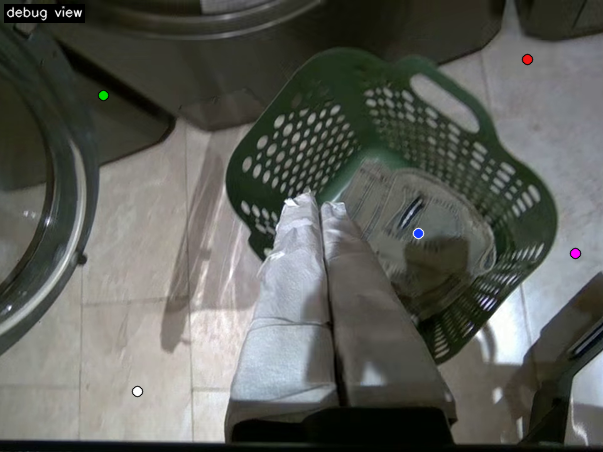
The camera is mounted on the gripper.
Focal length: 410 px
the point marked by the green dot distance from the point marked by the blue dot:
64.6 centimeters
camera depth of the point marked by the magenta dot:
68.6 centimeters
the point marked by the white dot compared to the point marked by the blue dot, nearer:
The point marked by the blue dot
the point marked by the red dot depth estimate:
75.3 centimeters
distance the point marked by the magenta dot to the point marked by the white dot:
92.1 centimeters
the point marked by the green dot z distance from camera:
77.9 centimeters
